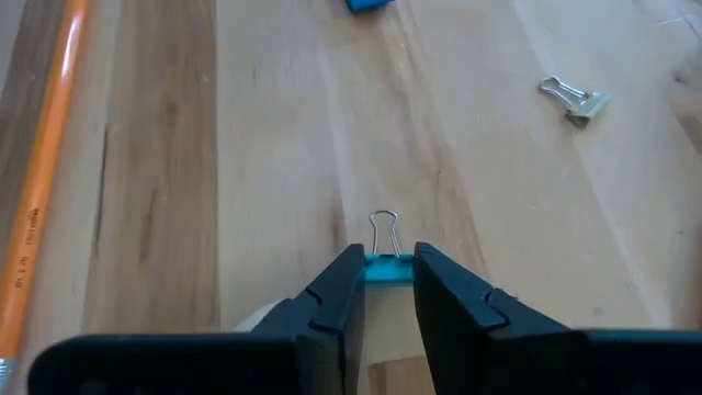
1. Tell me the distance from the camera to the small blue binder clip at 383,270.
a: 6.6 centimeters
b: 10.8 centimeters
b: 10.8 centimeters
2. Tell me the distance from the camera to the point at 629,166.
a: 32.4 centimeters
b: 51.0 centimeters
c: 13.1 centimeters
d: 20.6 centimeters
c: 13.1 centimeters
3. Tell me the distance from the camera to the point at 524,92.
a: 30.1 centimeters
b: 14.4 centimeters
b: 14.4 centimeters
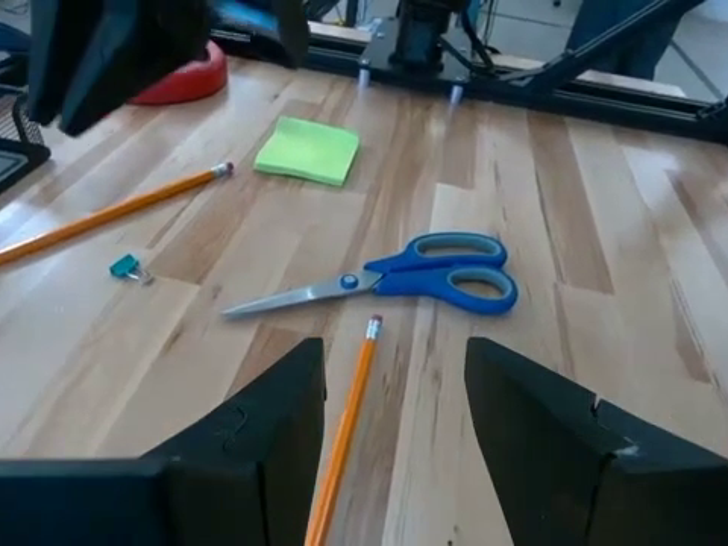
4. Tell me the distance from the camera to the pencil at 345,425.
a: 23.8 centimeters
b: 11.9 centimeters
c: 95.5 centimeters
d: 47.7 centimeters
a: 23.8 centimeters
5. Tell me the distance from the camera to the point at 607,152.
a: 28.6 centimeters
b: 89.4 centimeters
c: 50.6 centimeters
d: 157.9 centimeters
c: 50.6 centimeters
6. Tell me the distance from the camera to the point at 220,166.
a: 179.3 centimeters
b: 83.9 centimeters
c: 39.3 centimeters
c: 39.3 centimeters
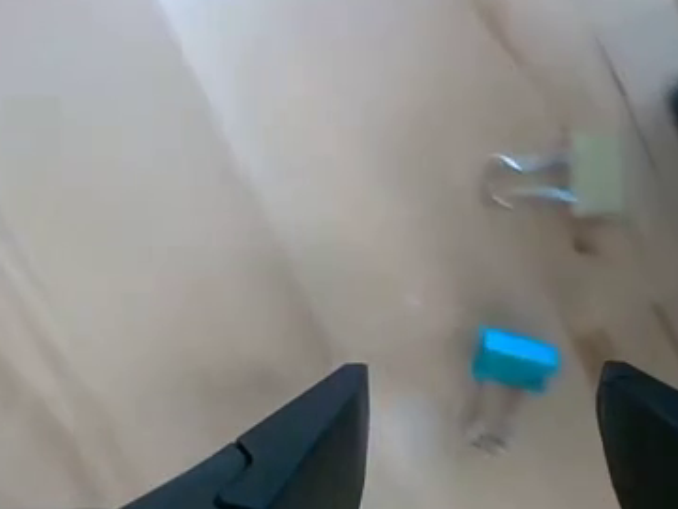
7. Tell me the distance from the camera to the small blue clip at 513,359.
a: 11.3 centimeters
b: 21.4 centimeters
a: 11.3 centimeters
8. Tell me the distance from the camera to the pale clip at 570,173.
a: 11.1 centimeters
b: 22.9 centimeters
a: 11.1 centimeters
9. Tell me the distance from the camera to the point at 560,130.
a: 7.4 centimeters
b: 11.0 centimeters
b: 11.0 centimeters
